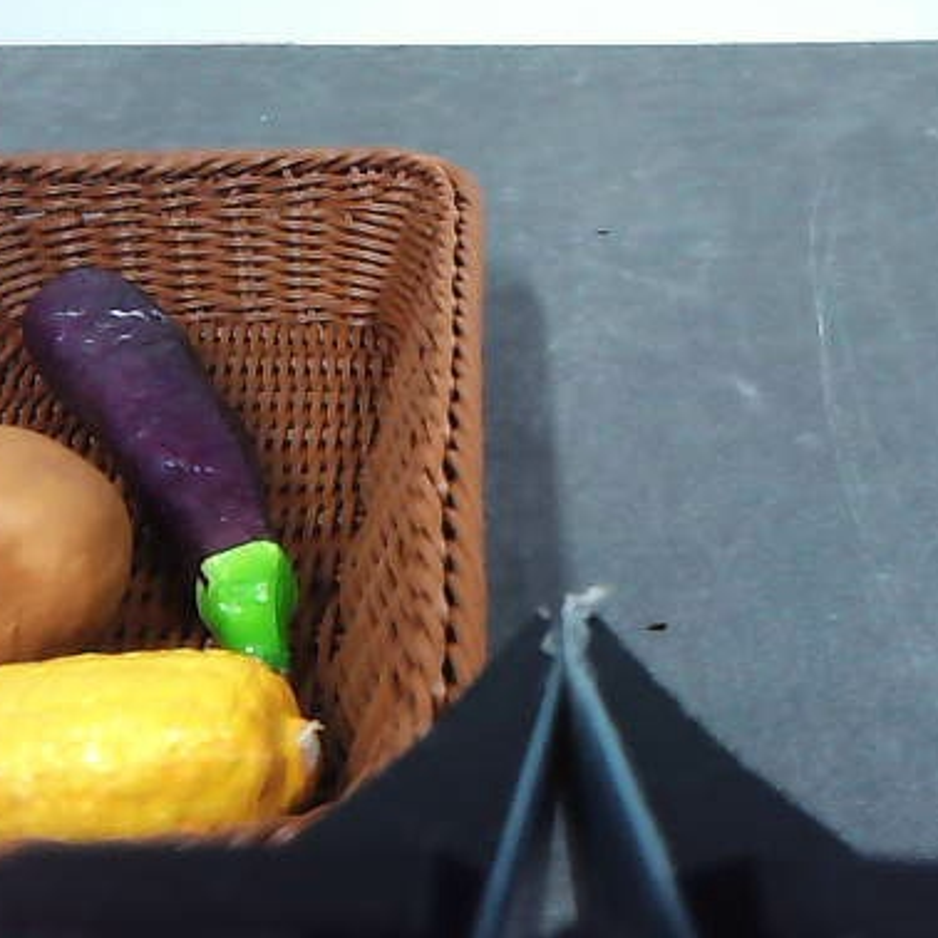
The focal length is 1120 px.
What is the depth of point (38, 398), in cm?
36.1
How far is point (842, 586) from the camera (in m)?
0.309
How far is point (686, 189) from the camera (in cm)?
52.8
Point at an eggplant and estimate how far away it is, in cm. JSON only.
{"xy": [120, 363], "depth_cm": 29.8}
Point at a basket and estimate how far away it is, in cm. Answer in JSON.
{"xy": [318, 274], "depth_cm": 39.3}
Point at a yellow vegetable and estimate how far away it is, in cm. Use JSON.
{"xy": [130, 745], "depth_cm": 19.9}
